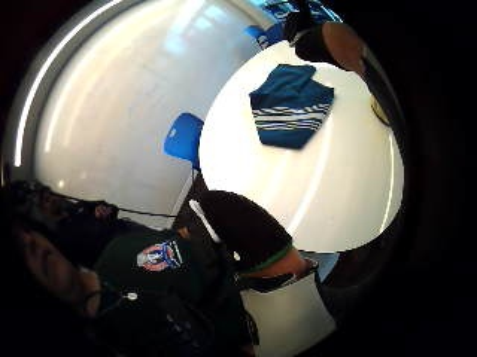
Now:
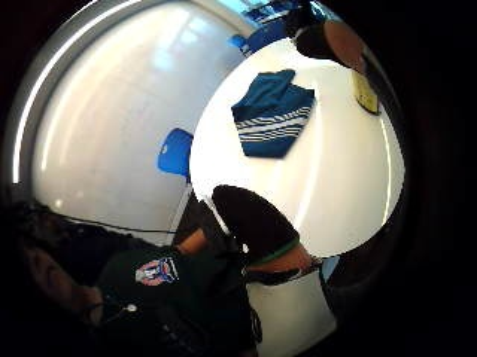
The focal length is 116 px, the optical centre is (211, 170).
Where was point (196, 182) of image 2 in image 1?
[207, 163]
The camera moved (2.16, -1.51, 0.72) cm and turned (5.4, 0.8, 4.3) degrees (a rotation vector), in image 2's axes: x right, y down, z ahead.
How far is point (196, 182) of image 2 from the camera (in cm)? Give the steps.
Match in image 1: (207, 163)
Lens distortion: small
Without the rotation = (207, 163) rotated by (-5.4, -0.8, -4.3) degrees = (205, 174)
Parallax in x = 205 - 196 = 9 px, too small to triangulate
Estimated depth ~ 24.6 cm
